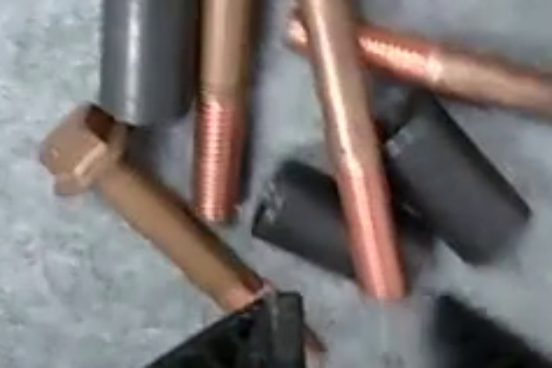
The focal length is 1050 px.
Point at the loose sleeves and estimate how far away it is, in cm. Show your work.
Position in the image: (147, 24)
Edge pixels: (102, 22), (199, 26)
Size in the image = √((199 - 102)² + (26 - 22)²) = 97 px
Physical size ≈ 1.7 cm
Distance = focal length × physical size / size in the image = 1050 × 1.7 / 97 = 18.4 cm
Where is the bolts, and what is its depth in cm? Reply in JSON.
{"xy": [345, 96], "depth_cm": 19.4}
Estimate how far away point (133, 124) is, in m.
0.211
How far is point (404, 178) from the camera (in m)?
0.205
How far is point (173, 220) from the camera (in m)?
0.209
